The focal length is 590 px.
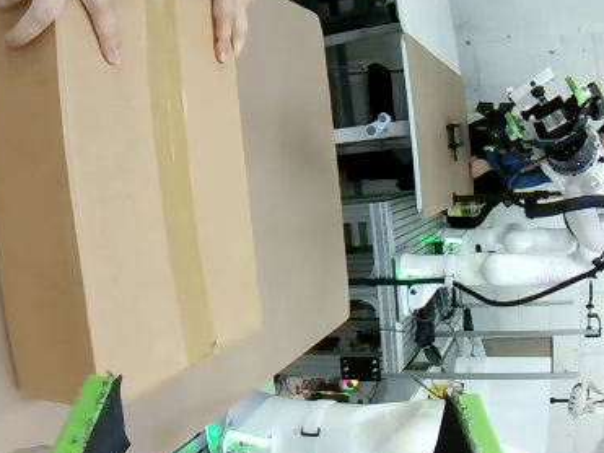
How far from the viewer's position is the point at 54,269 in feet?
1.345

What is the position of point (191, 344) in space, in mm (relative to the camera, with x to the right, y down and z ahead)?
(-97, 105, 511)

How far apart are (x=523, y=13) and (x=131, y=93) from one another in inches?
136.76

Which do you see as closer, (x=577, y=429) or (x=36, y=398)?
(x=36, y=398)

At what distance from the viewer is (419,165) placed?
1845mm

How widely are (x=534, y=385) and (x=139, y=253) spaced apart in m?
1.818

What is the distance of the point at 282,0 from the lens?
97.0 cm

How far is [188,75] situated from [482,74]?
10.979ft

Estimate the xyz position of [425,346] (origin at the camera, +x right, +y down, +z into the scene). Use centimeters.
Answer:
(46.4, 43.8, 213.3)

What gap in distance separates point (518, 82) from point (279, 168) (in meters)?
2.988

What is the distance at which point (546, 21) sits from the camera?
129.45 inches

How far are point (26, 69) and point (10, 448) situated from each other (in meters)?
0.313

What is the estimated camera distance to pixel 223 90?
58.6 cm

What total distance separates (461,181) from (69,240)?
224.1 cm

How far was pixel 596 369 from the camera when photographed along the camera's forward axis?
3368 mm

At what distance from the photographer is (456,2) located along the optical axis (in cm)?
350.0

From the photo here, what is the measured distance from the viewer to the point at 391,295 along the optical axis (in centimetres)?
187.3

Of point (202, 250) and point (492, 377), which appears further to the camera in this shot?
point (492, 377)

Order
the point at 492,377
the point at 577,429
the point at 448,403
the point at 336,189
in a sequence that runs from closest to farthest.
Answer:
1. the point at 448,403
2. the point at 336,189
3. the point at 492,377
4. the point at 577,429

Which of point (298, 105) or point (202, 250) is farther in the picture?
point (298, 105)

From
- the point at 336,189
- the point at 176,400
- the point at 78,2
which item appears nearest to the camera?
the point at 78,2

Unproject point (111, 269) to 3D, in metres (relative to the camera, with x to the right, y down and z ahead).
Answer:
(-0.142, 0.032, 0.426)

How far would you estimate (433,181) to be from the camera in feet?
6.632
